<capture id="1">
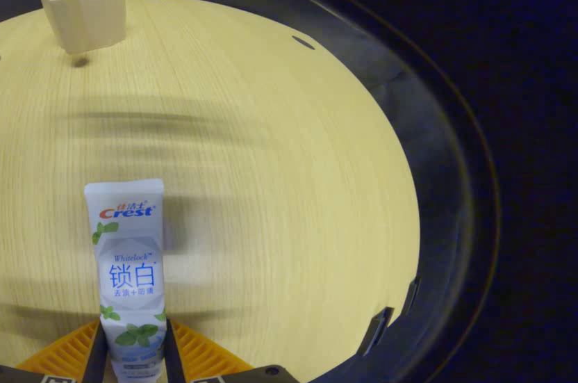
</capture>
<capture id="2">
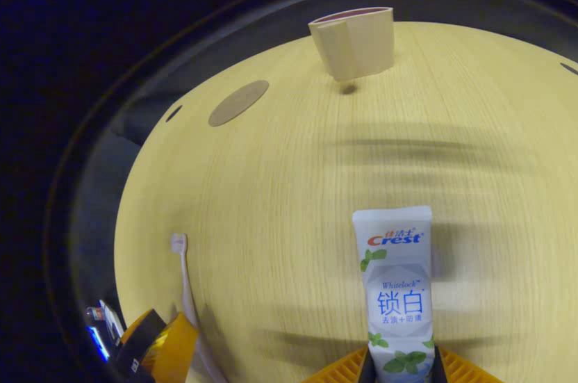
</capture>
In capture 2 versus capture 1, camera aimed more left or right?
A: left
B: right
A

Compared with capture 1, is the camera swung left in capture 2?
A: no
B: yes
B

